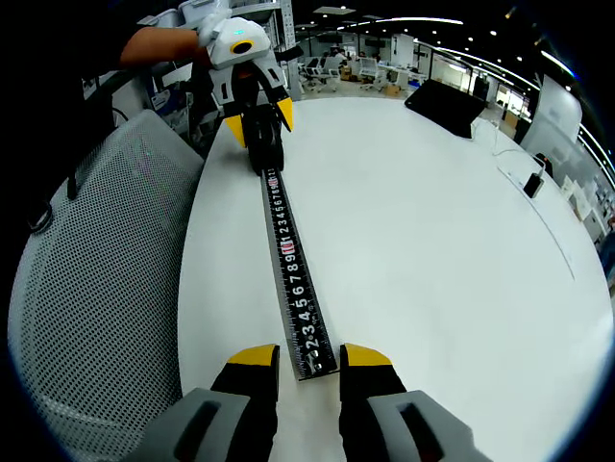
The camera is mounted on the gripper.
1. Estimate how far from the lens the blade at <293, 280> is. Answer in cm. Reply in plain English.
The blade at <293, 280> has a depth from the camera of 15.8 centimetres.
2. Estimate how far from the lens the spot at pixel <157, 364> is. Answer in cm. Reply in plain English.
The spot at pixel <157, 364> has a depth from the camera of 11.9 centimetres.
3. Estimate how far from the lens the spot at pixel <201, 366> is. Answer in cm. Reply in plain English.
The spot at pixel <201, 366> has a depth from the camera of 12.0 centimetres.
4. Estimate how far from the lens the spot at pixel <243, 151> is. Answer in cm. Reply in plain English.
The spot at pixel <243, 151> has a depth from the camera of 29.4 centimetres.
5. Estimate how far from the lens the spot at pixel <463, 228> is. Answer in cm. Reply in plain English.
The spot at pixel <463, 228> has a depth from the camera of 17.9 centimetres.
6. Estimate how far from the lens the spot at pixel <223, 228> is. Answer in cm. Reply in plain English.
The spot at pixel <223, 228> has a depth from the camera of 19.9 centimetres.
